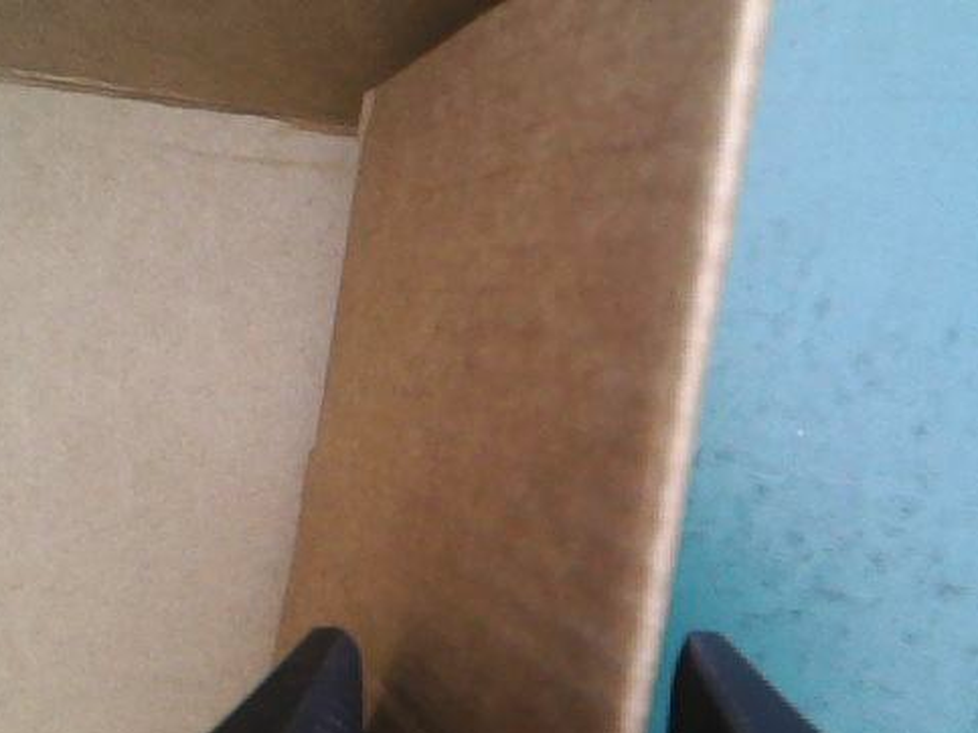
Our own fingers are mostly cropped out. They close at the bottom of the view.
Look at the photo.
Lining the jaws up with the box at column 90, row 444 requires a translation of 0.082 m to the left and 0.003 m up.
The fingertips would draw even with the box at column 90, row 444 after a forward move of 0.080 m.
